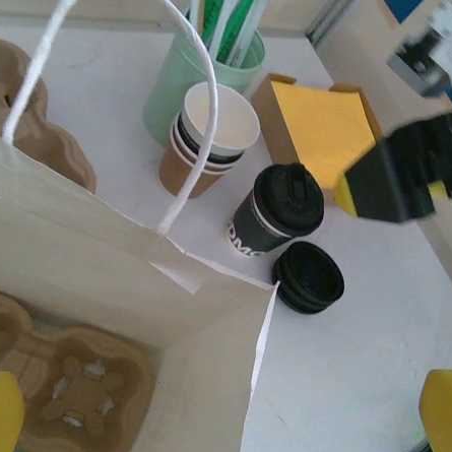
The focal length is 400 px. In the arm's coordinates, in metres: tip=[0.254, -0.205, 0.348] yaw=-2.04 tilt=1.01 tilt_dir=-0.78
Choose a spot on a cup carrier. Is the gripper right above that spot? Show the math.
Cup carrier: at (30, 366)
Going straight down, the gripper lands at: (69, 438)
Gap right in the image ≈ -0.039 m
Gap up in the image ≈ 0.055 m
Image right, in the arm's axes = (cos(yaw), sin(yaw)) = (cos(-2.04), sin(-2.04)) = (-0.452, -0.892)
Image up, in the arm's axes = (-sin(yaw), cos(yaw)) = (0.892, -0.452)
Move = gap right × image right + gap up × image up = -0.039 × (-0.452, -0.892) + 0.055 × (0.892, -0.452) = (0.067, 0.010) m
New position = tip + move = (0.254, -0.205) + (0.067, 0.010) = (0.321, -0.195) m
Length of the move = √(0.067² + 0.010²) = 0.068 m
Lined up (within 0.02 m)? 0.068 ≥ 0.02, so no
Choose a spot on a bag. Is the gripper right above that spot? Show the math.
Bag: at (91, 244)
Going straight down, the gripper lands at: (69, 438)
Gap right in the image ≈ -0.022 m (as if seen from straight overhead; perspective puts the point's pixel right of the landing spot)
Gap up in the image ≈ 0.093 m
Image right, in the arm's axes = (cos(yaw), sin(yaw)) = (cos(-2.04), sin(-2.04)) = (-0.452, -0.892)
Image up, in the arm's axes = (-sin(yaw), cos(yaw)) = (0.892, -0.452)
Move = gap right × image right + gap up × image up = -0.022 × (-0.452, -0.892) + 0.093 × (0.892, -0.452) = (0.093, -0.022) m
New position = tip + move = (0.254, -0.205) + (0.093, -0.022) = (0.347, -0.227) m
Length of the move = √(0.093² + (-0.022)²) = 0.096 m
Lined up (within 0.02 m)? 0.096 ≥ 0.02, so no
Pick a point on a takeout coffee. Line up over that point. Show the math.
Takeout coffee: at (274, 209)
Going straight down, the gripper lands at: (69, 438)
Gap right in the image ≈ 0.166 m
Gap up in the image ≈ 0.218 m
Image right, in the arm's axes = (cos(yaw), sin(yaw)) = (cos(-2.04), sin(-2.04)) = (-0.452, -0.892)
Image up, in the arm's axes = (-sin(yaw), cos(yaw)) = (0.892, -0.452)
Move = gap right × image right + gap up × image up = 0.166 × (-0.452, -0.892) + 0.218 × (0.892, -0.452) = (0.119, -0.247) m
New position = tip + move = (0.254, -0.205) + (0.119, -0.247) = (0.373, -0.452) m
Length of the move = √(0.119² + (-0.247)²) = 0.274 m
Lined up before the move (within 0.02 m)? 0.274 ≥ 0.02, so no
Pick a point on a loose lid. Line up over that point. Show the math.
Loose lid: at (309, 279)
Going straight down, the gripper lands at: (69, 438)
Gap right in the image ≈ 0.261 m
Gap up in the image ≈ 0.183 m
Image right, in the arm's axes = (cos(yaw), sin(yaw)) = (cos(-2.04), sin(-2.04)) = (-0.452, -0.892)
Image up, in the arm's axes = (-sin(yaw), cos(yaw)) = (0.892, -0.452)
Move = gap right × image right + gap up × image up = 0.261 × (-0.452, -0.892) + 0.183 × (0.892, -0.452) = (0.045, -0.316) m
New position = tip + move = (0.254, -0.205) + (0.045, -0.316) = (0.299, -0.521) m
Length of the move = √(0.045² + (-0.316)²) = 0.319 m
Lined up before the move (within 0.02 m)? 0.319 ≥ 0.02, so no
